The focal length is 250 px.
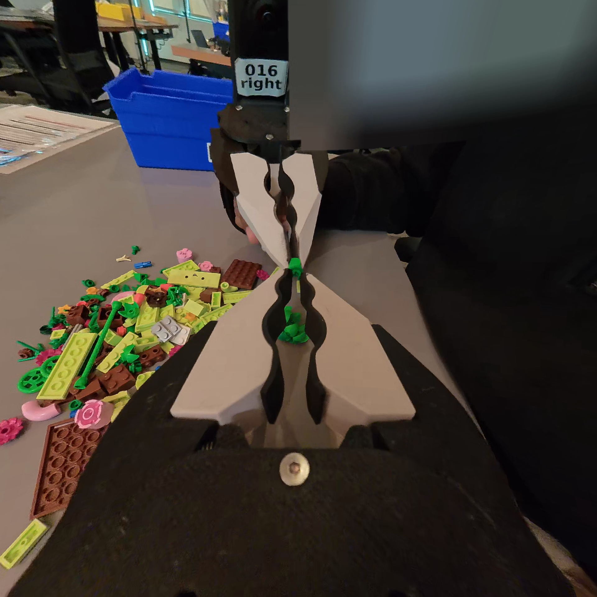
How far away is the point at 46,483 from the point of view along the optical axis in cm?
13.7

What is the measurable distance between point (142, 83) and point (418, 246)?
1.936 feet

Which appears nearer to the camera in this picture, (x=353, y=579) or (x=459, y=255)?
(x=353, y=579)

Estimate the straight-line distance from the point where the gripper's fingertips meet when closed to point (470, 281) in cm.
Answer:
17.9

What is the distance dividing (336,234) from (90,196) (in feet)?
1.112

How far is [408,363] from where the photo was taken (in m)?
0.079

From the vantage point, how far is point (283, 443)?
170 mm

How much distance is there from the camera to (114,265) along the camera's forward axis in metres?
0.259

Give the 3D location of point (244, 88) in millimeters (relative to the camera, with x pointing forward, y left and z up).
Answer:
(199, 43, 167)

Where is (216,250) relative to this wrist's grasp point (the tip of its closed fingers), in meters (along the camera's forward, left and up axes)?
(0.147, 0.098, 0.043)

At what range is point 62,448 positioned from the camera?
14.9cm

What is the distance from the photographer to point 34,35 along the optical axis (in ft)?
5.172

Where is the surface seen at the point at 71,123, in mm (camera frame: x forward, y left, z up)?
(502, 455, 350)

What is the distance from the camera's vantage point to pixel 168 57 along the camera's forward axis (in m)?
4.283

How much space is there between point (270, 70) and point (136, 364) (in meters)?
0.241

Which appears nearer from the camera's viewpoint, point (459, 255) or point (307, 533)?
point (307, 533)

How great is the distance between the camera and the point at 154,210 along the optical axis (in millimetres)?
338

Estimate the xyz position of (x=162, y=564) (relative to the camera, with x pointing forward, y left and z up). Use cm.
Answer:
(3.9, 2.1, -4.1)

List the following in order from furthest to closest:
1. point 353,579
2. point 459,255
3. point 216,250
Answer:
point 216,250 > point 459,255 > point 353,579

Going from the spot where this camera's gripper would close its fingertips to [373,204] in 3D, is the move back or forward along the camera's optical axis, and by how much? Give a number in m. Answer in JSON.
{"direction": "forward", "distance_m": 0.198}

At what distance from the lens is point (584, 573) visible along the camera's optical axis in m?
0.159

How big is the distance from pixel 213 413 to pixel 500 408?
0.214 meters

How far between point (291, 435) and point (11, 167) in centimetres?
52.9

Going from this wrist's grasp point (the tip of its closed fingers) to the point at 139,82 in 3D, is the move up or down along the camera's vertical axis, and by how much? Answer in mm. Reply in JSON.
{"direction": "up", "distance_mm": 386}

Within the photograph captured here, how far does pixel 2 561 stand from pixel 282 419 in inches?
5.72

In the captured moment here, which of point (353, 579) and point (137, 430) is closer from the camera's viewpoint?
point (353, 579)

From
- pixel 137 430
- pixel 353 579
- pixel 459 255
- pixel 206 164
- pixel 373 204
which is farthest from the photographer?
pixel 206 164
